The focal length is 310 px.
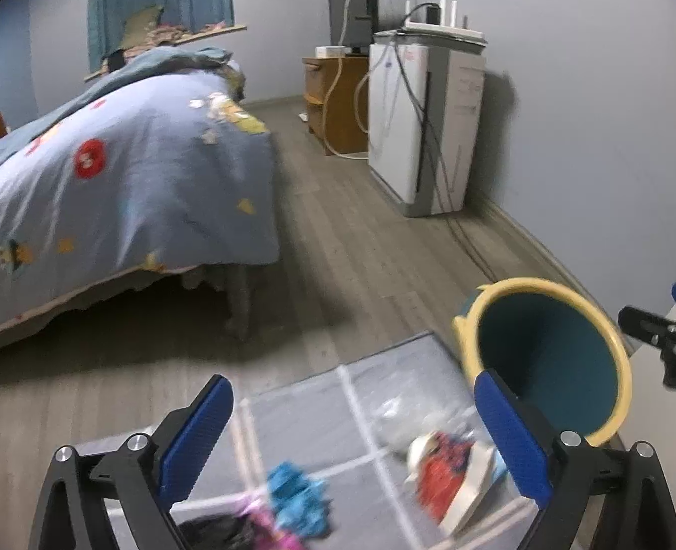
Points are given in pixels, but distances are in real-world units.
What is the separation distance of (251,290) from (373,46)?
0.925 m

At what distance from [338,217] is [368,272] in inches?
11.42

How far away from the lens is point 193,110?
442 millimetres

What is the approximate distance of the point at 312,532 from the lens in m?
0.199

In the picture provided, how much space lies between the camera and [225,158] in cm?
47.3

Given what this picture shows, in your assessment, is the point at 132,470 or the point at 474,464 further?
the point at 474,464

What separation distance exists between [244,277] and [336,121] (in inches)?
41.22

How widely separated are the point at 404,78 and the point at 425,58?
10.5 cm

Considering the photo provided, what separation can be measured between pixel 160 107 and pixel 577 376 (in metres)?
0.847

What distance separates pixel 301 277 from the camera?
80.5 centimetres

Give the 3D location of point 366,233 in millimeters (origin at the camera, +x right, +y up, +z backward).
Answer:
(88, 129, -944)

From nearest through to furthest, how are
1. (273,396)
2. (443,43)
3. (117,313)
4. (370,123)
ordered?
(273,396)
(443,43)
(117,313)
(370,123)

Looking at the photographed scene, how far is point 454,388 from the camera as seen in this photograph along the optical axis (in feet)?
1.013

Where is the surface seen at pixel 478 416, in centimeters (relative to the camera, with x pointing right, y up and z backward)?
(15.0, -15.1, -27.9)

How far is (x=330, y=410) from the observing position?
0.998 ft

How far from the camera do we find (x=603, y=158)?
0.476 meters

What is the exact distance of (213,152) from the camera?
462 mm

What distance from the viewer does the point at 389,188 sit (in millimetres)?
1092

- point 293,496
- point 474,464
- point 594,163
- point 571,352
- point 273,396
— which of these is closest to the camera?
point 474,464

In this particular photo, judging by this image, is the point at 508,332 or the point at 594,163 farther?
the point at 594,163

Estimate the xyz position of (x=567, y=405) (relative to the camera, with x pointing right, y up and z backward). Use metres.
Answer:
(0.388, -0.217, -0.377)

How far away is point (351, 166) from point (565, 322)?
1.159m

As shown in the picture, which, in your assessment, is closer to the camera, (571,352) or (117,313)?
(571,352)
